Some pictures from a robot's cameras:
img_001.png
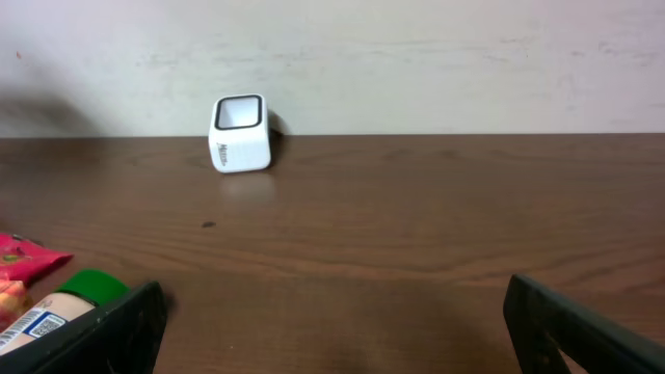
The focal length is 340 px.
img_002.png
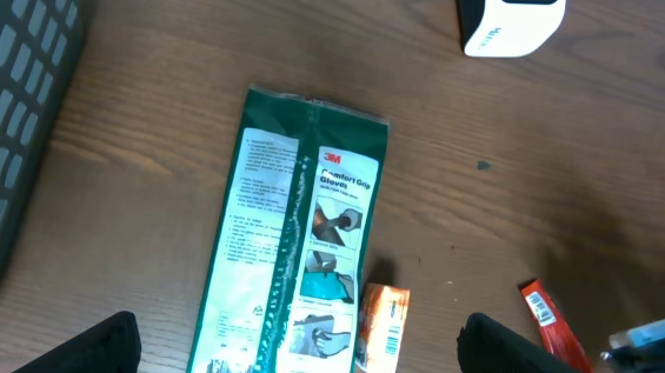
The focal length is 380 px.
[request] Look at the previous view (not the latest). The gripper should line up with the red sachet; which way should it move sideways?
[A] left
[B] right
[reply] A
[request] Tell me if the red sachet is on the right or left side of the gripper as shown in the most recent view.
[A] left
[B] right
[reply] B
